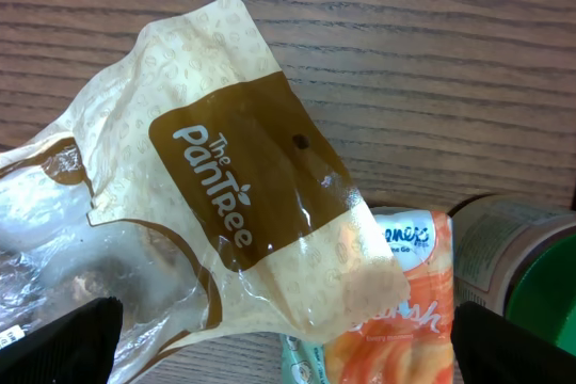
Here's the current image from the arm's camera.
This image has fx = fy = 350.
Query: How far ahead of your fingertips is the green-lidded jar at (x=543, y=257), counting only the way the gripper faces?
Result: About 0.025 meters, forward only.
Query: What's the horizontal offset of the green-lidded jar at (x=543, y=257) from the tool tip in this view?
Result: 0.087 meters to the right to line up with the green-lidded jar at (x=543, y=257).
